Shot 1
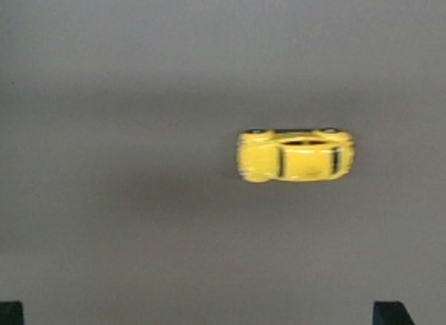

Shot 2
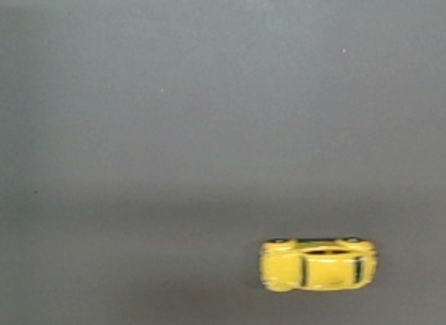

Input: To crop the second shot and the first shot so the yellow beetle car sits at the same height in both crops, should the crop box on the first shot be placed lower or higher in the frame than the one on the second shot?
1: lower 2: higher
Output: 2
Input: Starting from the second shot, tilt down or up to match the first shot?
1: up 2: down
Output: 2
